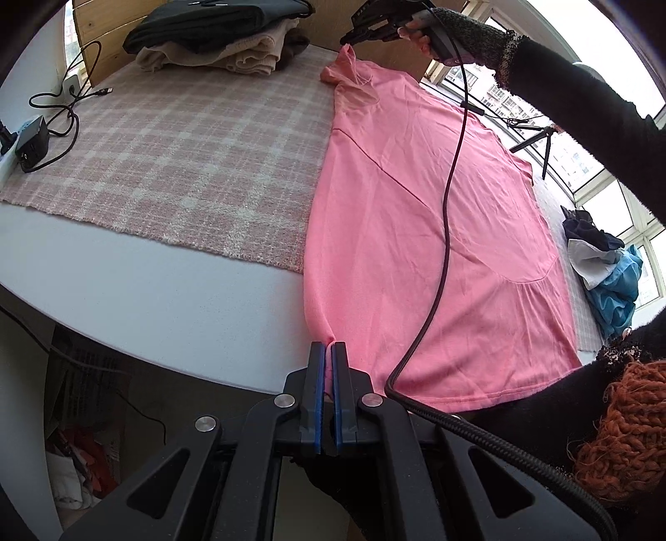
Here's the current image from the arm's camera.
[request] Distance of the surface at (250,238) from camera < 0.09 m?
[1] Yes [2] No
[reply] 2
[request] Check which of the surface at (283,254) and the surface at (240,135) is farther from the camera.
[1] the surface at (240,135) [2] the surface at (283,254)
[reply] 1
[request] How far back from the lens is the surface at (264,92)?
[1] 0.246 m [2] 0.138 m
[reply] 1
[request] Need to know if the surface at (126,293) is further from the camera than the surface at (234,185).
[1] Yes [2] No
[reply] 2
